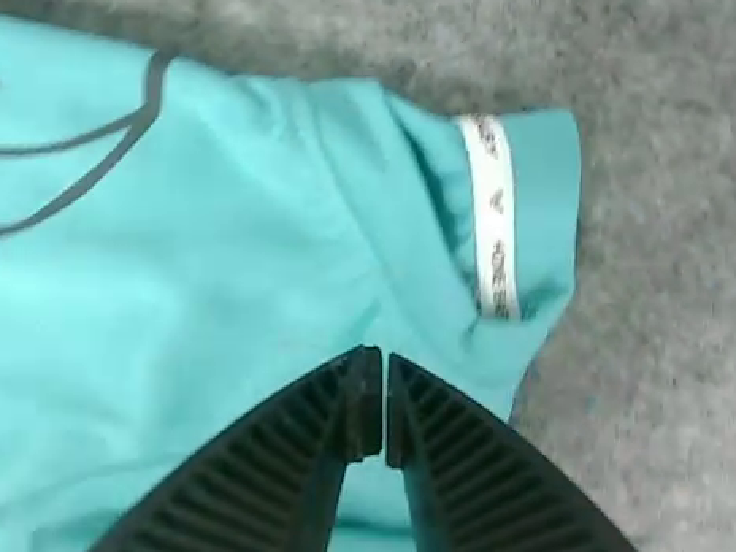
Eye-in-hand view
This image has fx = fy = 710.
### Which one's nearer, the surface at (130, 538) or the surface at (543, 329)?
surface at (130, 538)

### Tell me the distance from the camera to the surface at (259, 516). Measure in metres. Roughly is fine. Digits only.
0.09

### Between the surface at (80, 84) and the surface at (681, 463), which is at greater depth?
surface at (681, 463)

### How far is the surface at (130, 538) located from the surface at (681, 463), in metres? Roughly is fine. Digits only.
0.18

